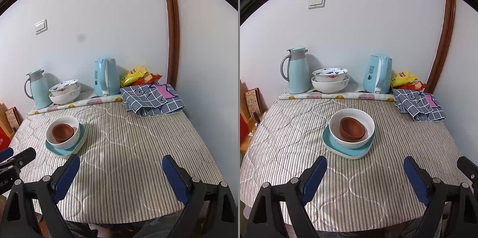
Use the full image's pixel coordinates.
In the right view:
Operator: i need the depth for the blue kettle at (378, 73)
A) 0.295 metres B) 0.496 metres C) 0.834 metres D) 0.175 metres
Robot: B
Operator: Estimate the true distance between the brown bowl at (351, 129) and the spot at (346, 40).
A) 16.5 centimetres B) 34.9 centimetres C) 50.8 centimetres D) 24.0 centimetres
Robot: C
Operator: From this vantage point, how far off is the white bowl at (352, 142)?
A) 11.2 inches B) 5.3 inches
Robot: A
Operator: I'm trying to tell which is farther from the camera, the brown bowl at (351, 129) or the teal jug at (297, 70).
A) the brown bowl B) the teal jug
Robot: B
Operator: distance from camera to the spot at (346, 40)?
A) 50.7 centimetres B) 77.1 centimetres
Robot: A
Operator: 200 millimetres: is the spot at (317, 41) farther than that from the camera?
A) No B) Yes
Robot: B
